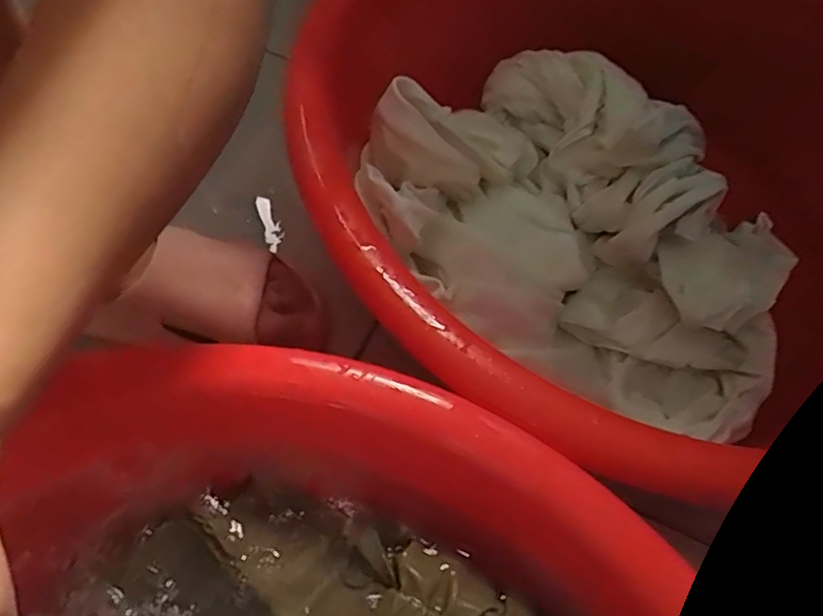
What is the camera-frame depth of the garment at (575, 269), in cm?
45.5
